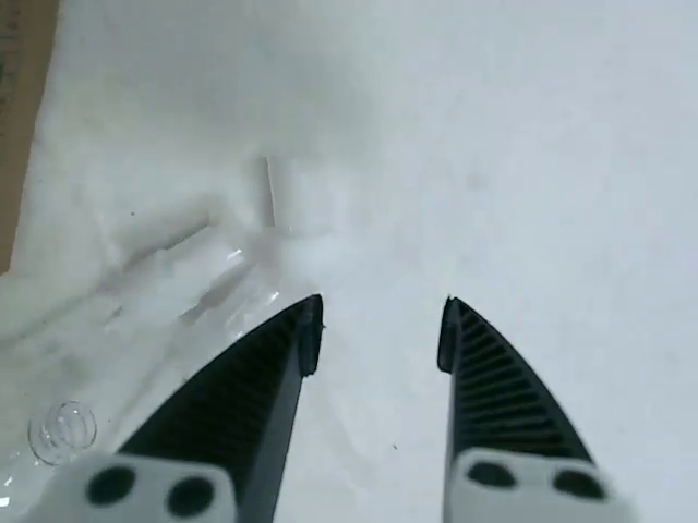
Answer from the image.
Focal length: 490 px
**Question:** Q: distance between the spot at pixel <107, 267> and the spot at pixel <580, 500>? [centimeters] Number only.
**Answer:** 16

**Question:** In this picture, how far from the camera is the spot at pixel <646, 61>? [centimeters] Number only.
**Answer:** 16

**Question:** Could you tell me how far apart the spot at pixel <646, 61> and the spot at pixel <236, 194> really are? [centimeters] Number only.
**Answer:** 14

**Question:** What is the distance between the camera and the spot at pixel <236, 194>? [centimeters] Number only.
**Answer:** 17

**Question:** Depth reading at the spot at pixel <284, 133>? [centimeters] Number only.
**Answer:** 16

